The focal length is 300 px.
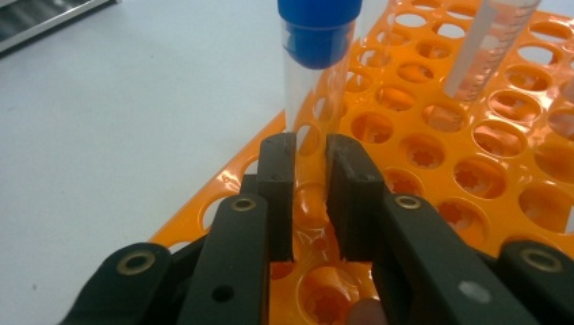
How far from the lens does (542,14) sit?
16.6 centimetres

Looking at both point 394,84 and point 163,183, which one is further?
point 163,183

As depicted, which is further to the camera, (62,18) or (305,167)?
(62,18)

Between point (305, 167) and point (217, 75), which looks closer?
point (305, 167)

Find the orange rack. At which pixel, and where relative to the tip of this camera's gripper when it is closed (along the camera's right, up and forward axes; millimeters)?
[474, 169], offset (64, 4, 1)

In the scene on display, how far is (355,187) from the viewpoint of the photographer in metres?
0.074

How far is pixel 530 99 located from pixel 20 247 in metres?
0.265

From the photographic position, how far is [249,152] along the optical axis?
11.8 centimetres

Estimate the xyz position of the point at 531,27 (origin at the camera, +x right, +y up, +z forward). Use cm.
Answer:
(13.6, 7.5, 16.3)

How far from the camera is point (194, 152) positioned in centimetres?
18.9

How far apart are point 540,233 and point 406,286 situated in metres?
0.060

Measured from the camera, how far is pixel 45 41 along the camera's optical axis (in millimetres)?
280

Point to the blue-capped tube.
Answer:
(314, 87)

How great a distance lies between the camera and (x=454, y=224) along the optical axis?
0.351 ft

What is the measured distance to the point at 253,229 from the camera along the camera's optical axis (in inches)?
2.53

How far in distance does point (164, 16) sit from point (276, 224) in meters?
0.296

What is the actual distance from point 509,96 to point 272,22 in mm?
208

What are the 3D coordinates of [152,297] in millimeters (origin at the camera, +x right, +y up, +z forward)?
(-24, -24, 51)

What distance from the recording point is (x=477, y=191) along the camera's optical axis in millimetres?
113
